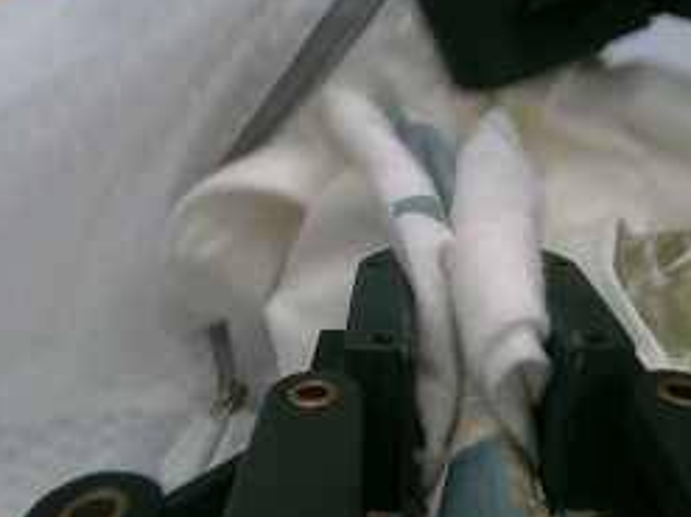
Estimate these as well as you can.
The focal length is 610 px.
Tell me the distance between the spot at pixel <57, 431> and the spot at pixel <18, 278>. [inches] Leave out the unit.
2.5

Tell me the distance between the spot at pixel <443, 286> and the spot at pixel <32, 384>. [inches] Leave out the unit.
5.7

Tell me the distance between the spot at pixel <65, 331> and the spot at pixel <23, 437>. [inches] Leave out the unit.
1.4

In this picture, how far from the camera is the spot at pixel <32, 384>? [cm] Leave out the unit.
18.4

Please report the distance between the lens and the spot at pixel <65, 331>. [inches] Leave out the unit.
7.7

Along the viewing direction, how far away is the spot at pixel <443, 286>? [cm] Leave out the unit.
8.8

